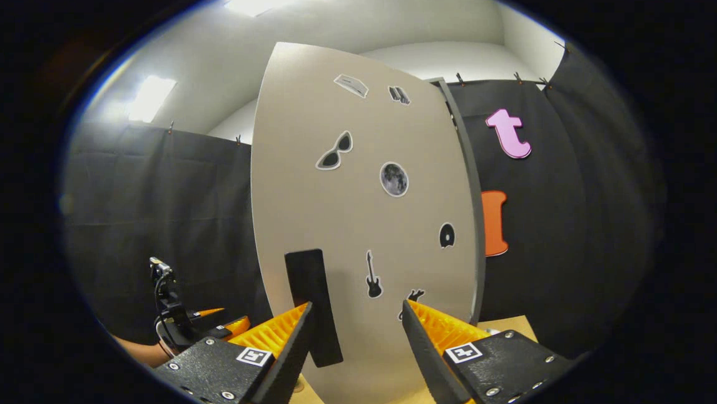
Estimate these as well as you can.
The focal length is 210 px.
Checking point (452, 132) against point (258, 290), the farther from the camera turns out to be point (258, 290).
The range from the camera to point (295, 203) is 0.172 m.
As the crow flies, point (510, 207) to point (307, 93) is 0.830 m.
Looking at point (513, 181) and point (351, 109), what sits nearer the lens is point (351, 109).
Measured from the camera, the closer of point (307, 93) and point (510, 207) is point (307, 93).
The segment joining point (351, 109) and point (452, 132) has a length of 0.220 m.
